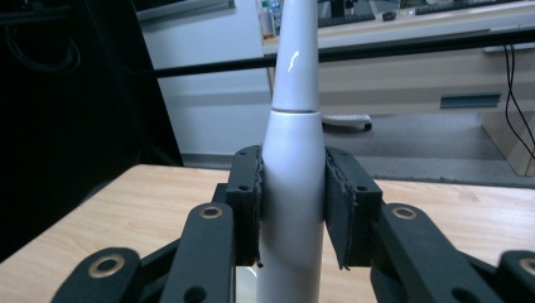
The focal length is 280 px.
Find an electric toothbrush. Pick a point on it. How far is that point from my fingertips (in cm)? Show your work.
Where the fingertips would meet: at (288, 167), depth ≈ 11.2 cm
Electric toothbrush: at (293, 208), depth ≈ 9.2 cm
Ahead = object depth − fingertip depth = 9.2 − 11.2 = -2.0 cm
Right of the fingertips ≈ 0.0 cm
Down from the fingertips ≈ 1.3 cm
Total distance = √(ahead² + right² + down²) = √((-2.0)² + 0.0² + 1.3²) = 2.4 cm
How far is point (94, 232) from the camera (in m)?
0.479
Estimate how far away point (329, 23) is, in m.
1.478
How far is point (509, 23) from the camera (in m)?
0.955
